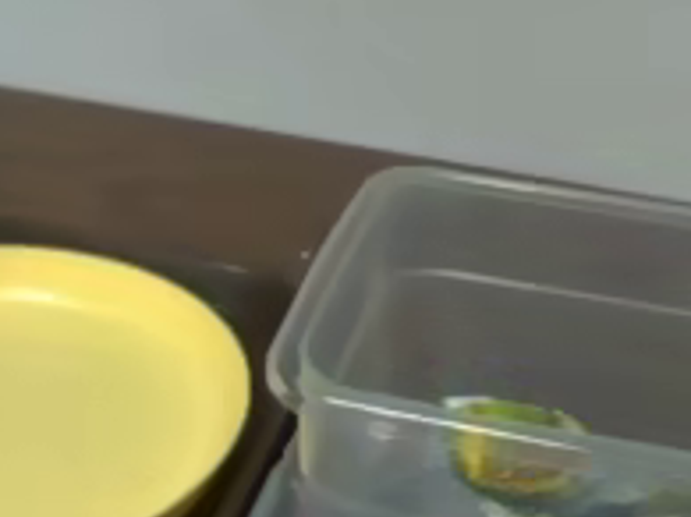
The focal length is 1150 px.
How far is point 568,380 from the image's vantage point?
0.37m

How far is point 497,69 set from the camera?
589 millimetres

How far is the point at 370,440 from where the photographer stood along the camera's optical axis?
0.26 metres

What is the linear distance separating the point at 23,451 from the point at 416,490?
160 millimetres

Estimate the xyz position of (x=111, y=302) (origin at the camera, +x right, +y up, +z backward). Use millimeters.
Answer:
(-89, -17, -446)

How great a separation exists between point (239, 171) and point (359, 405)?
1.137ft

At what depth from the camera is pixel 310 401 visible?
0.26m

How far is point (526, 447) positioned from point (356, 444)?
39 mm

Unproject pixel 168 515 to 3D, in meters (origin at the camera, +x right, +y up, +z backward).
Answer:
(-0.052, -0.076, -0.340)

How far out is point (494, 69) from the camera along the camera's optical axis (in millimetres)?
590

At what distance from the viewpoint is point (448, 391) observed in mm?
371

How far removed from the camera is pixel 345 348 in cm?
29.6

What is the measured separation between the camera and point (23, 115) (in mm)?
637

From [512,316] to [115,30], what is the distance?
1.166 ft

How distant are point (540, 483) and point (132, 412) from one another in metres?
0.18

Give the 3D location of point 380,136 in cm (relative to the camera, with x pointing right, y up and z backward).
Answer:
(2.0, 6.5, -62.2)

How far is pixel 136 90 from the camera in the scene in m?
0.65
